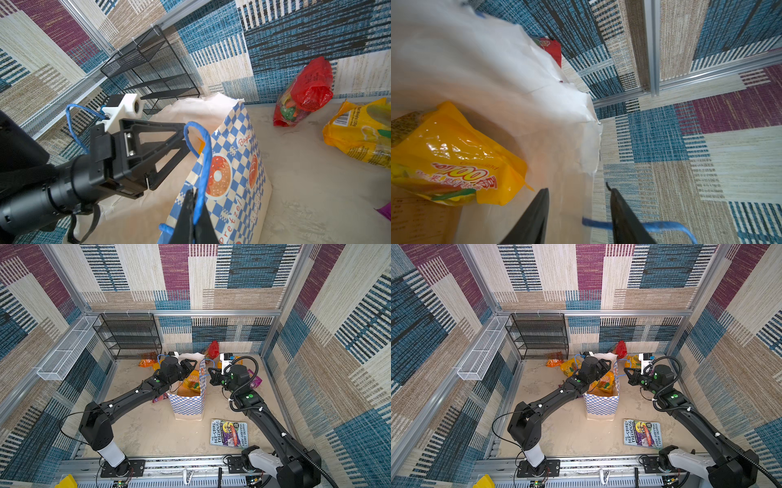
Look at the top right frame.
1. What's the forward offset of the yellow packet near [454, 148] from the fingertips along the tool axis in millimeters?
44 millimetres
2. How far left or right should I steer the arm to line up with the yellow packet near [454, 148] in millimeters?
117 millimetres to the left
